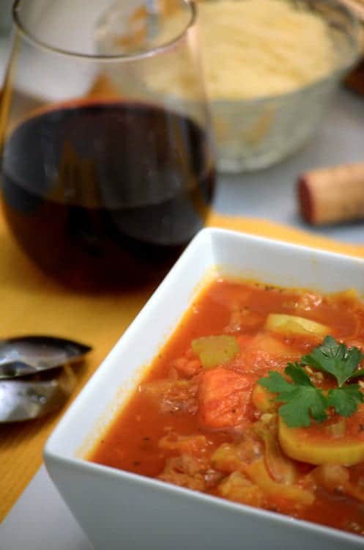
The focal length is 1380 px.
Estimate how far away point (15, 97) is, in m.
0.674
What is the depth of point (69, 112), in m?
0.670
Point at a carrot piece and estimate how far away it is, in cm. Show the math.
Position in the image: (224, 397)
Edges: (212, 427), (235, 371)
Span in the image = √((235 - 212)² + (427 - 371)²) = 61 px
Physical span ≈ 2.2 cm
Distance from the camera = focal length · physical span / span in the image = 1380 · 2.2 / 61 = 49.8 cm
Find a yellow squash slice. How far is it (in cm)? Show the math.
Position in the image: (295, 325)
Edges: (266, 320), (331, 331)
Span in the image = √((331 - 266)² + (331 - 320)²) = 66 px
Physical span ≈ 2.6 cm
Distance from the camera = focal length · physical span / span in the image = 1380 · 2.6 / 66 = 54.4 cm
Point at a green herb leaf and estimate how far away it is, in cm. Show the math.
Position in the image: (296, 397)
Edges: (272, 371), (319, 422)
Span in the image = √((319 - 272)² + (422 - 371)²) = 69 px
Physical span ≈ 2.4 cm
Distance from the camera = focal length · physical span / span in the image = 1380 · 2.4 / 69 = 48.0 cm
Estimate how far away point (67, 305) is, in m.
0.688
